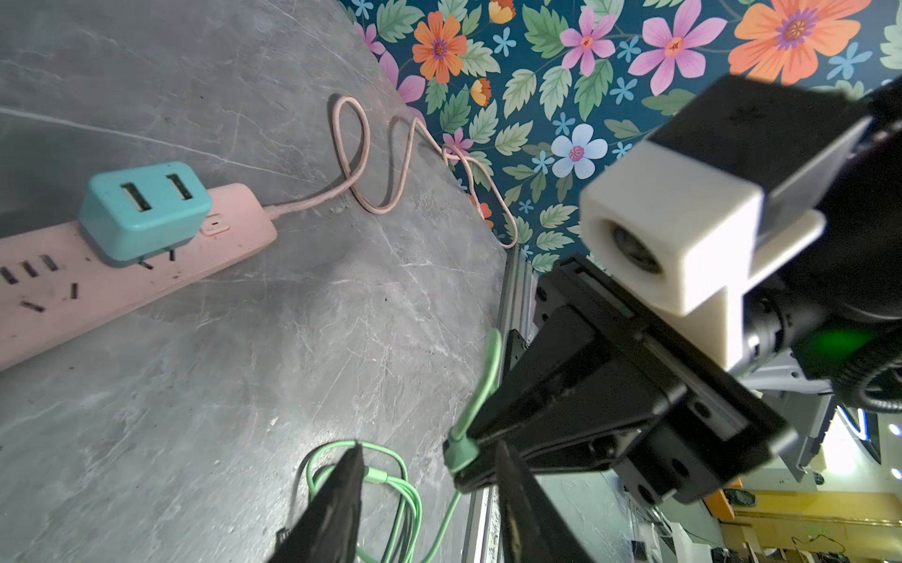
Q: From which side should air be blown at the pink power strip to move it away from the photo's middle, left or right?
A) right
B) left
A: A
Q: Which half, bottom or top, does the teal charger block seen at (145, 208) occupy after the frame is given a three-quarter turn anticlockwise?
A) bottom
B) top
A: B
